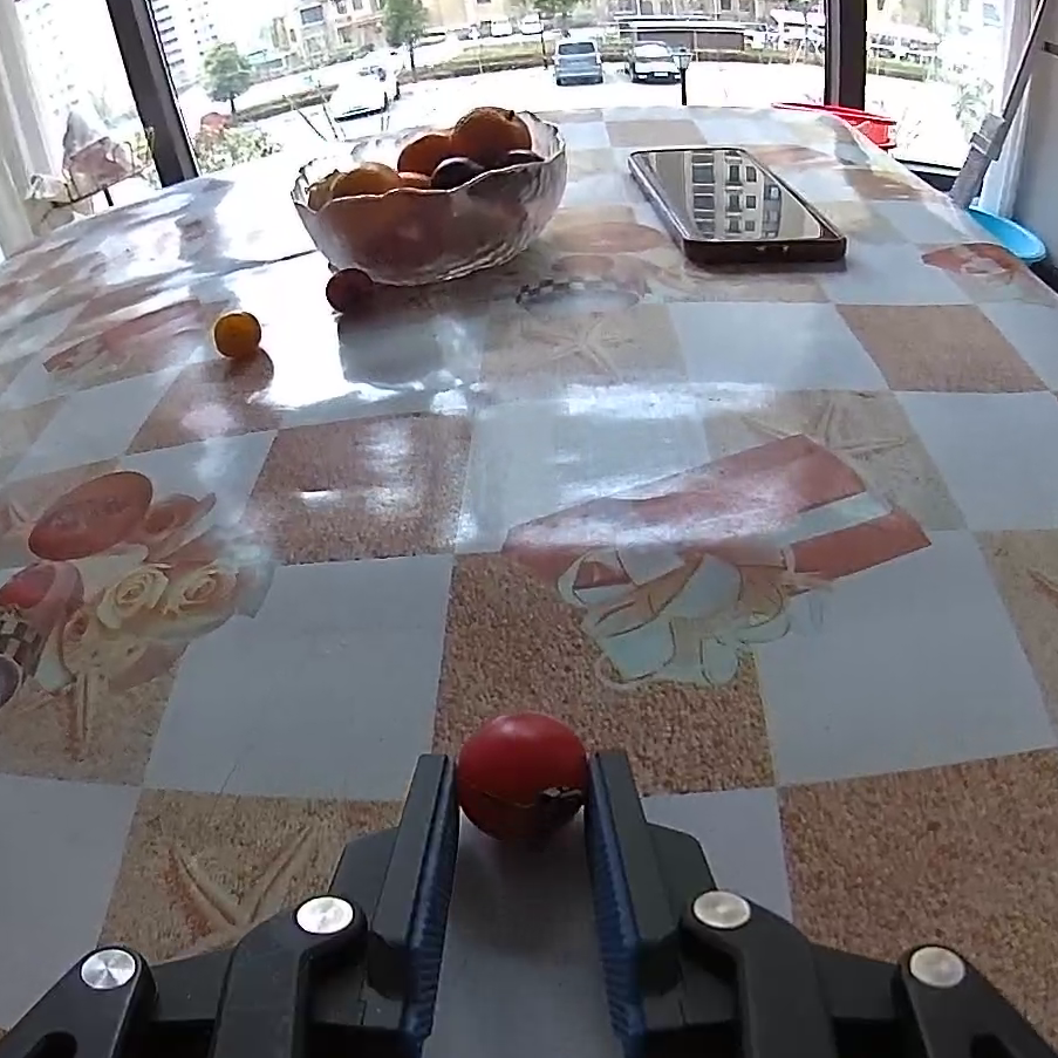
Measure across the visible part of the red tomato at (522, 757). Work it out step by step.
True span ≈ 2.2 cm
Edge pixels: (522, 711), (522, 843)
Span in the image = 843 - 711 = 132 px
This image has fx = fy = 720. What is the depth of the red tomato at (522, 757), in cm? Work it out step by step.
Depth = focal length · true span / span in the image = 720 · 2.2 / 132 = 12.0 cm
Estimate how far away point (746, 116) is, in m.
0.446
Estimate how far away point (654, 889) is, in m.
0.081
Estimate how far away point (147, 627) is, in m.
0.172
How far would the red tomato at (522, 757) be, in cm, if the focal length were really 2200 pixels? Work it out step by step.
Depth = focal length · true span / span in the image = 2200 · 2.2 / 132 = 36.7 cm
